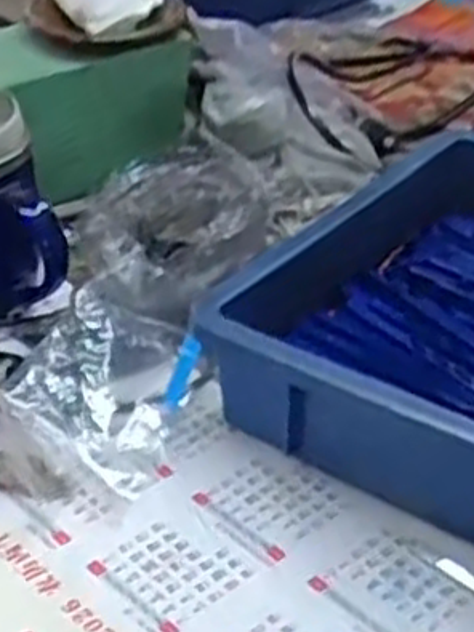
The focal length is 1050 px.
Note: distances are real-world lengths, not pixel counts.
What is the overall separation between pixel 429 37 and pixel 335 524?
0.638 meters

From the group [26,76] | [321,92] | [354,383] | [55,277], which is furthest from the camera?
[321,92]

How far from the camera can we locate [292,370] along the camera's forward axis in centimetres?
52.6

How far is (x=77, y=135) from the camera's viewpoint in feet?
2.617

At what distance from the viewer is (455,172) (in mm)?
730

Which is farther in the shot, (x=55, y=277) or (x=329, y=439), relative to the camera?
(x=55, y=277)

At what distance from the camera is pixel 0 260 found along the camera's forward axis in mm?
645

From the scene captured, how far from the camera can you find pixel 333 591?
1.632 ft

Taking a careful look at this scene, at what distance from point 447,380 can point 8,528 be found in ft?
0.818

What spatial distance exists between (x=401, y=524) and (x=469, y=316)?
151 mm

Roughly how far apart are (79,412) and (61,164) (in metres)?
0.283

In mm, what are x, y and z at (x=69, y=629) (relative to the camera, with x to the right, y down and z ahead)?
(-77, 145, 470)

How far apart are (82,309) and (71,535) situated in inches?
5.37

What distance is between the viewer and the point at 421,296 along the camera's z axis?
0.649m

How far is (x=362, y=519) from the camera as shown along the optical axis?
53.7 cm

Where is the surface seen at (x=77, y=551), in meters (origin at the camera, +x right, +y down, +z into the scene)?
(-0.079, 0.117, 0.514)

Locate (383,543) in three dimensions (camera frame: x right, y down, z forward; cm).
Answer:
(7.3, 11.3, 52.5)

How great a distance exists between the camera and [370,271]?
2.151 ft

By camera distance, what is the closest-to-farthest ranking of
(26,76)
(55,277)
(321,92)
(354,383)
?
(354,383) → (55,277) → (26,76) → (321,92)

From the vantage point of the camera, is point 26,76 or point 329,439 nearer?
point 329,439

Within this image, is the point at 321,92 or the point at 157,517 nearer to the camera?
the point at 157,517

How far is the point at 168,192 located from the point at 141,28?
171 mm

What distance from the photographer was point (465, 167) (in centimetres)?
72.7
